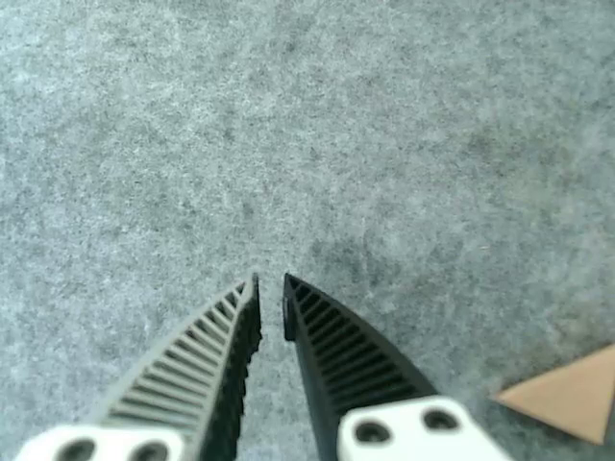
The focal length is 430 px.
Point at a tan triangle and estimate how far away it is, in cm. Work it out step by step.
Position in the image: (567, 394)
Opposite edges: (553, 369), (583, 439)
Size in the image = √((583 - 553)² + (439 - 369)²) = 76 px
True size ≈ 2.3 cm
Distance = focal length · true size / size in the image = 430 · 2.3 / 76 = 13.0 cm
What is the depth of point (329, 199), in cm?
16.2
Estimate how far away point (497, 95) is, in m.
0.165
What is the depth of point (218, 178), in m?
0.166
